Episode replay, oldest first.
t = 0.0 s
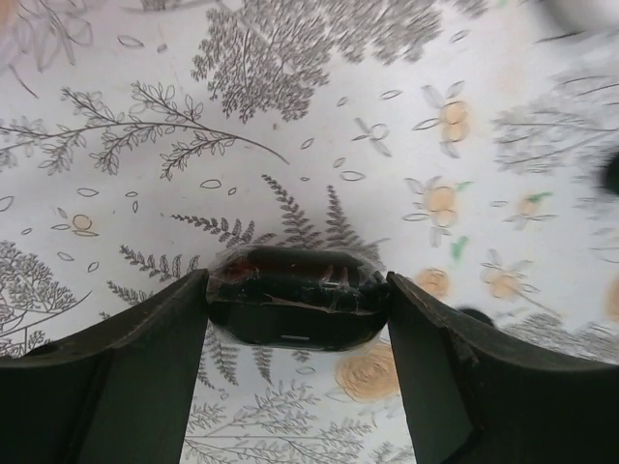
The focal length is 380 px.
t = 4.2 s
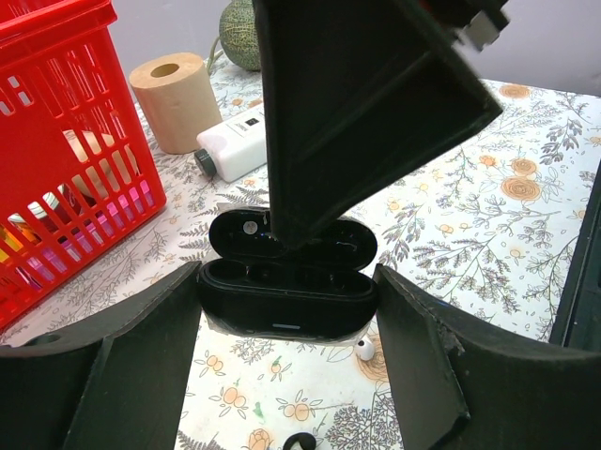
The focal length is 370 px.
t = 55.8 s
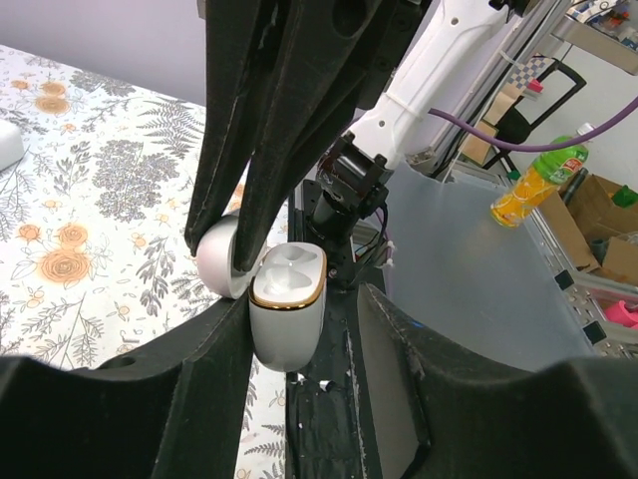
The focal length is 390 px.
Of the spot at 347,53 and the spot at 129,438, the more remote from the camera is the spot at 347,53.
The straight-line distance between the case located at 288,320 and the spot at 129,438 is 6.2 cm.
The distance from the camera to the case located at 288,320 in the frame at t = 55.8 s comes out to 11.3 cm.
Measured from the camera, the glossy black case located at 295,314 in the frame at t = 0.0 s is 12.7 cm away.
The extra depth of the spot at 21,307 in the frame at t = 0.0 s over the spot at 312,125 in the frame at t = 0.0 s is 2.3 cm.
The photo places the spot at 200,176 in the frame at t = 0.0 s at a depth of 15.8 cm.
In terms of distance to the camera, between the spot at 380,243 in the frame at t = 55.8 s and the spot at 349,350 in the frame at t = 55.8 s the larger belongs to the spot at 380,243 in the frame at t = 55.8 s.
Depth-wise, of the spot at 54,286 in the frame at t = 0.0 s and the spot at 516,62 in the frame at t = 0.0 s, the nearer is the spot at 516,62 in the frame at t = 0.0 s.
